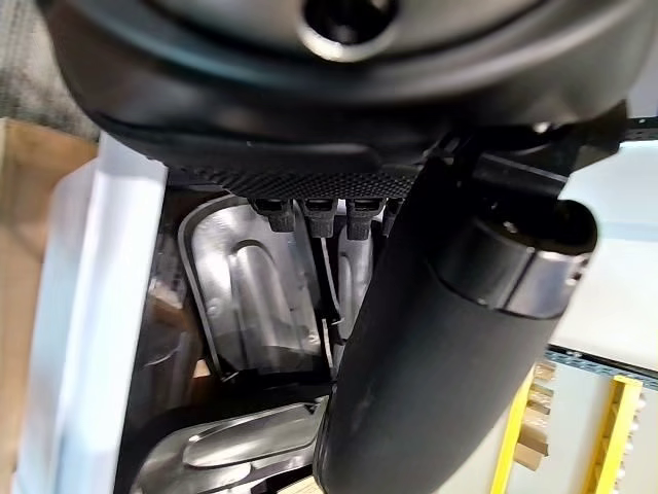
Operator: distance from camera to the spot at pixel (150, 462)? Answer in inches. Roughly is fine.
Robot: 10 in
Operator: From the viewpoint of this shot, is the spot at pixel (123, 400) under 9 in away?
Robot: yes
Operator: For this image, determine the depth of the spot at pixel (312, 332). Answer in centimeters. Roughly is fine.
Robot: 37 cm
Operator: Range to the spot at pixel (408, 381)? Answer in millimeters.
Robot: 62 mm
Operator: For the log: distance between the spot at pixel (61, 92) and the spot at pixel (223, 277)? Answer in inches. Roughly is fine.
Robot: 19 in
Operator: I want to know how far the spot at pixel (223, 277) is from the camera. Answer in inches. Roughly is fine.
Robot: 12 in
